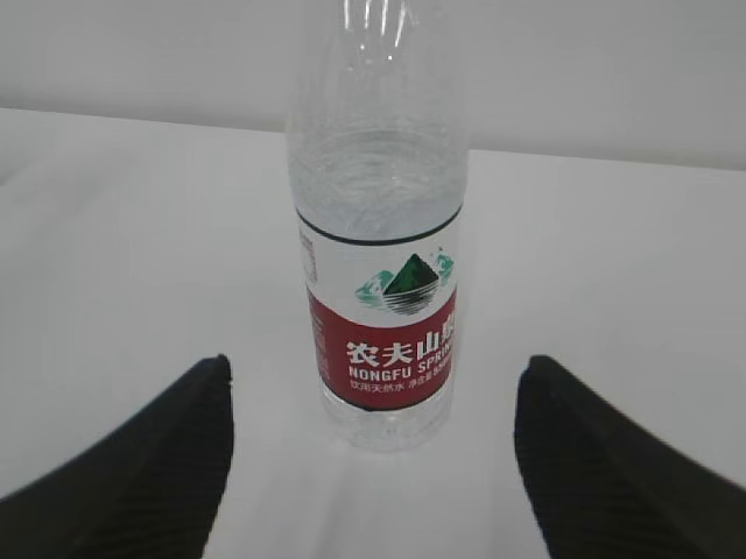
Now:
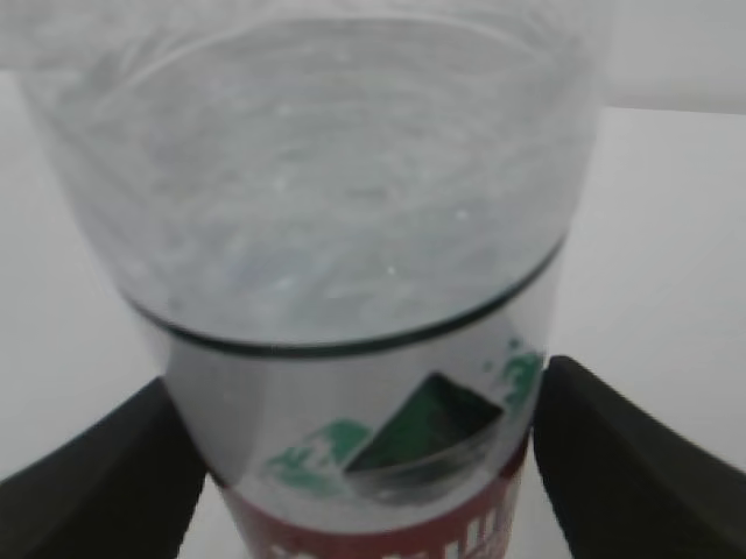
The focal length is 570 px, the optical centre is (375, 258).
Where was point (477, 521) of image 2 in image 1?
[430, 333]
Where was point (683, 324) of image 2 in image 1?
[565, 291]
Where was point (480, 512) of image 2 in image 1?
[432, 330]
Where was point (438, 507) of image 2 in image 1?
[415, 318]
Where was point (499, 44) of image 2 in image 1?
[461, 110]
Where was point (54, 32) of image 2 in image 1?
[128, 88]
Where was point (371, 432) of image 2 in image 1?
[393, 276]
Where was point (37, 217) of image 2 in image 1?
[140, 223]
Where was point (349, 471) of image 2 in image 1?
[384, 294]
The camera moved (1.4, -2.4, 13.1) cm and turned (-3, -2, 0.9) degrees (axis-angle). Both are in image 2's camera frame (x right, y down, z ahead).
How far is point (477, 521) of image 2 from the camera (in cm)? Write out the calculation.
Same point in image 1: (430, 333)
Lens distortion: small
With the camera's turn undone = (430, 333) rotated by (3, 2, -0.9) degrees = (451, 302)
Shift in y = 302 - 521 = -219 px
Pixels from centre = 302 - 258 = 44 px
Depth = (focal length * move down - pixels from centre * move ahead) / shift = (570 * (-2.4) - 44 * 13.1) / (-219) = (-1368 - 576.4) / (-219) = -1944.4 / (-219) = 8.9 cm
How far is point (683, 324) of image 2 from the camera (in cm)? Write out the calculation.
Same point in image 1: (565, 291)
Lens distortion: small
With the camera's turn undone = (565, 291) rotated by (3, 2, -0.9) degrees = (587, 258)
Shift in x = 587 - 683 = -96 px
Pixels from centre = 587 - 375 = 212 px
Depth = (focal length * move right - pixels from centre * move ahead) / shift = (570 * 1.4 - 212 * 13.1) / (-96) = (798 - 2777.2) / (-96) = -1979.2 / (-96) = 20.6 cm
